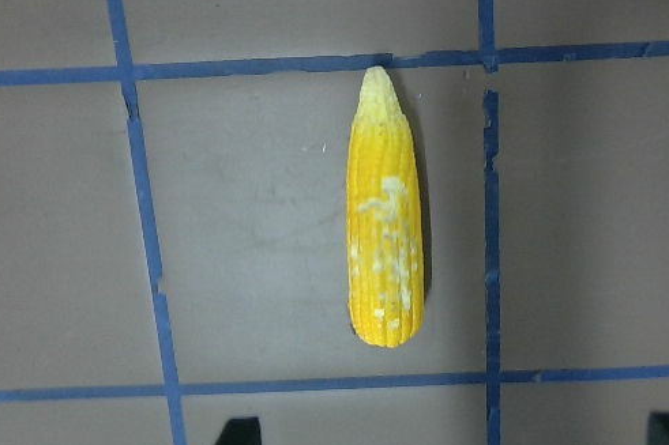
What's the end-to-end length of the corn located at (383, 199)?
About 18.5 cm.

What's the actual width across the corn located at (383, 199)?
About 4.7 cm across.

